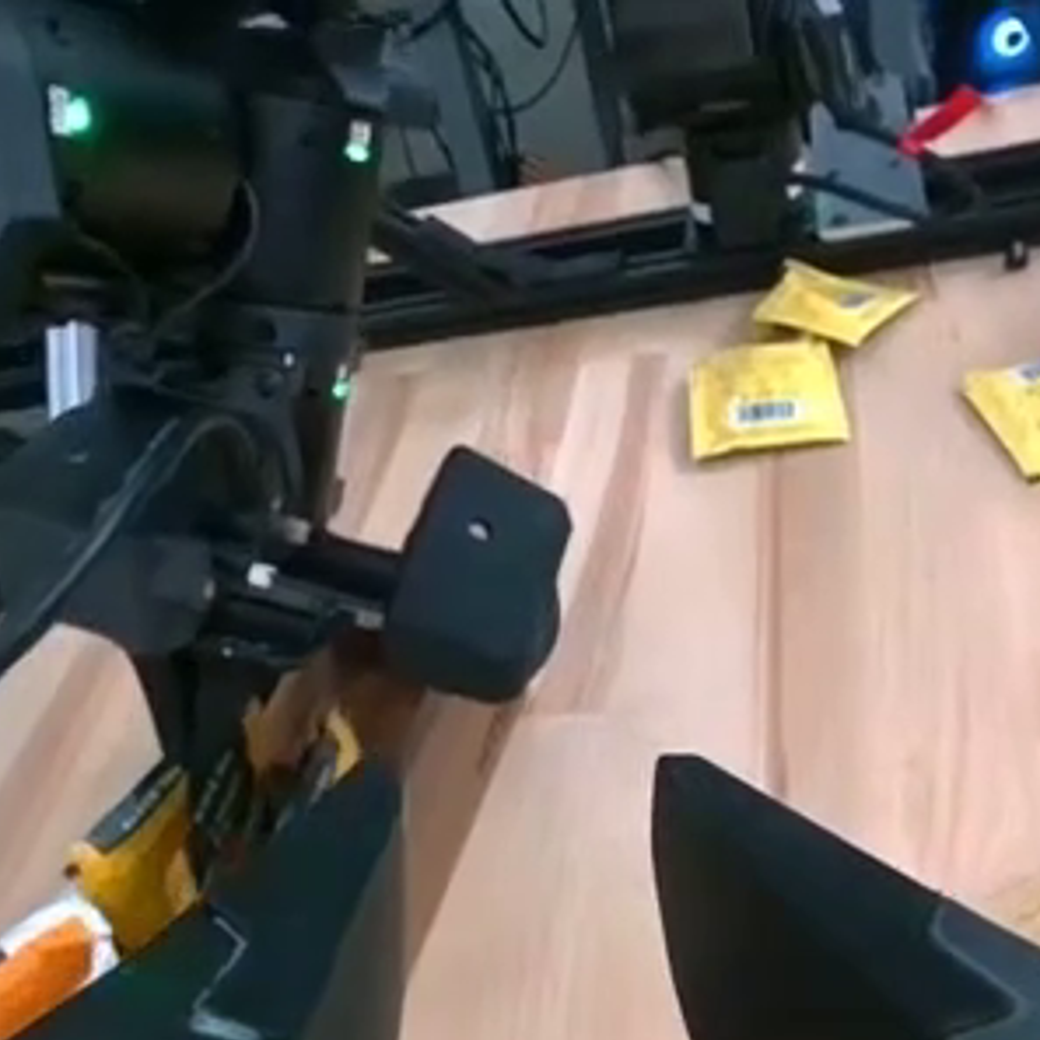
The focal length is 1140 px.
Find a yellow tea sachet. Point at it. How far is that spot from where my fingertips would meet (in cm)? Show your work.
Where the fingertips would meet: at (550, 819), depth: about 10.9 cm
Yellow tea sachet: at (817, 302), depth: about 52.1 cm
Forward = object depth - fingertip depth = 52.1 - 10.9 = 41.2 cm
Right of the fingertips: about 16.3 cm
Down from the fingertips: about -16.7 cm
Straight-line distance = sqrt(forward^2 + right^2 + down^2) = sqrt(41.2^2 + 16.3^2 + (-16.7)^2) = 47.3 cm
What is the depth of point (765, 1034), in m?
0.080
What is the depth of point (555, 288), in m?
0.612
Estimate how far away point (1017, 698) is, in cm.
35.5
